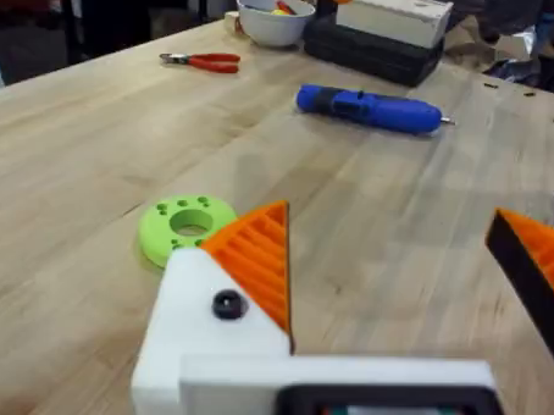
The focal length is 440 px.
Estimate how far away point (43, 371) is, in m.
0.29
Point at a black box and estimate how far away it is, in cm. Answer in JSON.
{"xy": [369, 51], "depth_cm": 78.8}
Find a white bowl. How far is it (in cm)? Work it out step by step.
Pixel: (271, 18)
Endpoints: (239, 18), (306, 23)
Span in the image = √((306 - 239)² + (23 - 18)²) = 67 px
Real span ≈ 12.6 cm
Depth = focal length · real span / span in the image = 440 · 12.6 / 67 = 82.7 cm
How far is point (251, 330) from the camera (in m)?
0.11
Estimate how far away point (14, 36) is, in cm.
321.7
